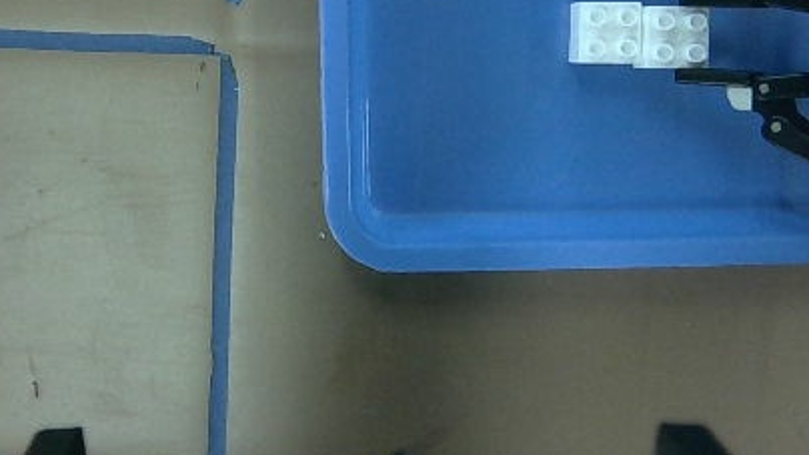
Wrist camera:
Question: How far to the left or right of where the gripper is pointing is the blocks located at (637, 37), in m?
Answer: Right 0.160 m.

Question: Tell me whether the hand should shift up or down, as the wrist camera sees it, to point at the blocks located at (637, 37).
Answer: Up.

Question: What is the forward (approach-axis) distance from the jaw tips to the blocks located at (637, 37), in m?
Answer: About 0.327 m.

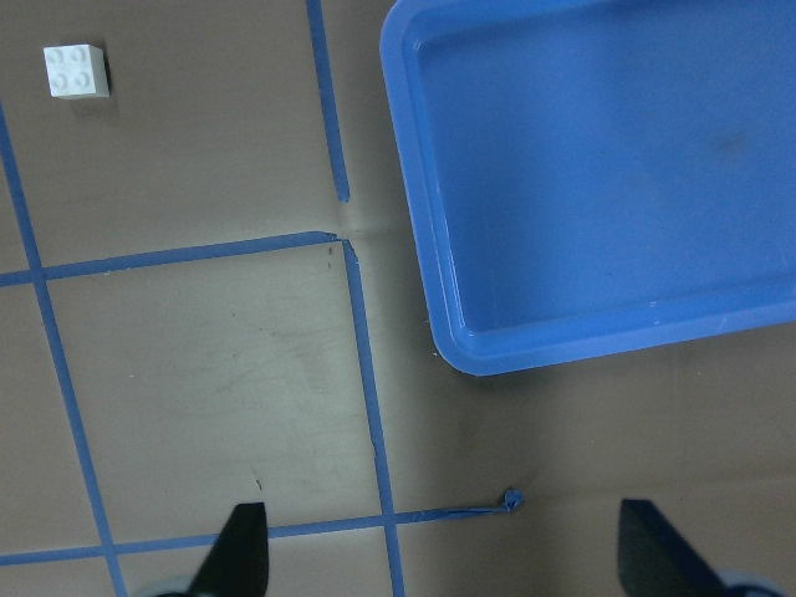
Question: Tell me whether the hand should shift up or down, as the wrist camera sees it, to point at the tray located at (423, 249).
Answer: Up.

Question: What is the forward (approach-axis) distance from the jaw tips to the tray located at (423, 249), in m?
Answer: About 0.247 m.

